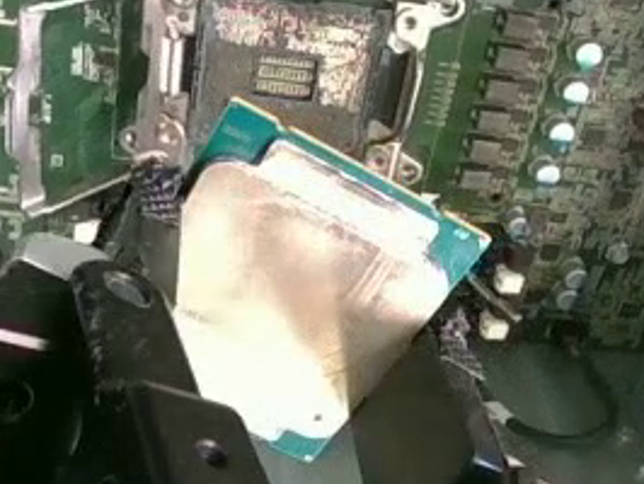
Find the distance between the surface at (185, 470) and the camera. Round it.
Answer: roughly 8 cm
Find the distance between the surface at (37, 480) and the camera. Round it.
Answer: roughly 10 cm
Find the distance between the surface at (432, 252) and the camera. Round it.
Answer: roughly 15 cm
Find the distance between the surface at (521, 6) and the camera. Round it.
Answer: roughly 31 cm
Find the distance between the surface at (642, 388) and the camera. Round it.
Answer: roughly 34 cm
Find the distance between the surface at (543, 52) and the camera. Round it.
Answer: roughly 32 cm
